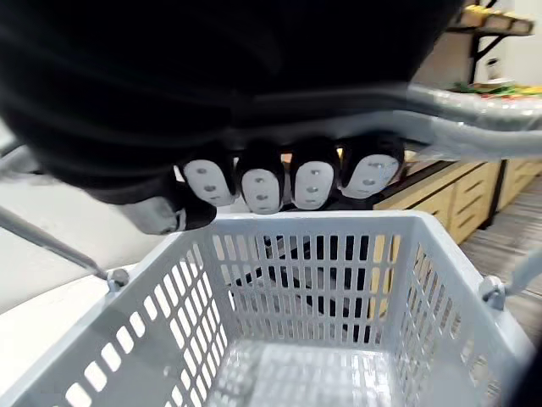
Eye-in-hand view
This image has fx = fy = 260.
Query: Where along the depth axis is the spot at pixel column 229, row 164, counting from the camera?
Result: 3.2 in.
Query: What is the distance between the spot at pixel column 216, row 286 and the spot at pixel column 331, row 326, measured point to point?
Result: 6.4 in.
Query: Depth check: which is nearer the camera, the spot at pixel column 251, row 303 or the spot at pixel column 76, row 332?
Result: The spot at pixel column 76, row 332.
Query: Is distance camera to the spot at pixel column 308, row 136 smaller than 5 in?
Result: Yes.
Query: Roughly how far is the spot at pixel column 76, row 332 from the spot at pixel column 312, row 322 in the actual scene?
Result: 10.0 in.
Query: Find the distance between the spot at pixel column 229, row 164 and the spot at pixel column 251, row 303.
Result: 10.9 in.
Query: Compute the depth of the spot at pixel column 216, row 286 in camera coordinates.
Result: 12.4 in.
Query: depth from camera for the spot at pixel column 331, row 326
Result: 13.4 in.
